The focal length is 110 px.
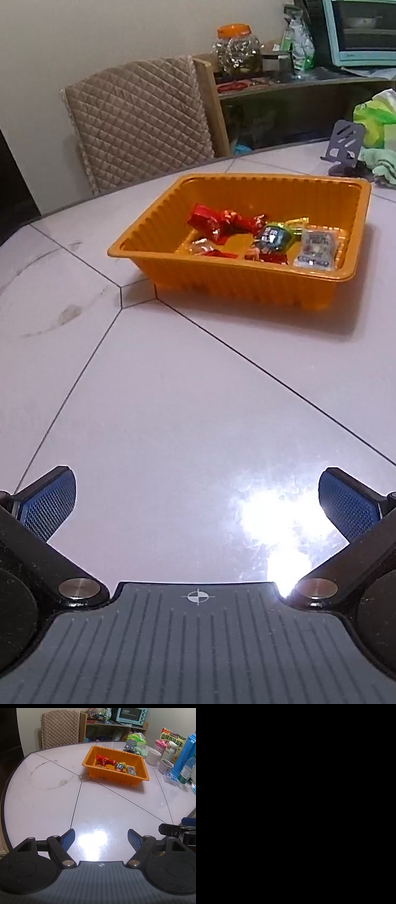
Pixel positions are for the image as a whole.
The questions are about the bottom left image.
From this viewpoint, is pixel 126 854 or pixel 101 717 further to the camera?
pixel 101 717

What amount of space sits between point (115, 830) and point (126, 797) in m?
0.149

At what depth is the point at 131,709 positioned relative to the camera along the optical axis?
977 mm

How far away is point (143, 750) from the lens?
0.688 meters

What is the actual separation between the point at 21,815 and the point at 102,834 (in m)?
0.286

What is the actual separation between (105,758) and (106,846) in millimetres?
421

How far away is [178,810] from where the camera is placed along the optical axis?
425 mm

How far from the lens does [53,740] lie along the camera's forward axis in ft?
3.406

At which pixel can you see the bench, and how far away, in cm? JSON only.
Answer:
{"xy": [44, 806], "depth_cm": 36.3}

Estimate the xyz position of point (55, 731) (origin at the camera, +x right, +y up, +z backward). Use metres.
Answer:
(-0.478, 0.807, -0.974)

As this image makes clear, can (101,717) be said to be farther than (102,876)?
Yes

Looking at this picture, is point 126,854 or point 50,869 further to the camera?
point 126,854

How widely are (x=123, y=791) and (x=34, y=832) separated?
36.1 centimetres

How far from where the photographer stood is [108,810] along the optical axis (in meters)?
0.387

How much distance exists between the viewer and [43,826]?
1.049 ft

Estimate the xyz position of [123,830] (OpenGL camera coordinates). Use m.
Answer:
(0.080, -0.077, -0.347)

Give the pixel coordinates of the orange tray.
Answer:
(140, 774)

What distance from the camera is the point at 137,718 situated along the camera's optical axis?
1105 mm

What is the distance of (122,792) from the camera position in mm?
446

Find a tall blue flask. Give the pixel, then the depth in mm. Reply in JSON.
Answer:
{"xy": [188, 753], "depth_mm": 422}
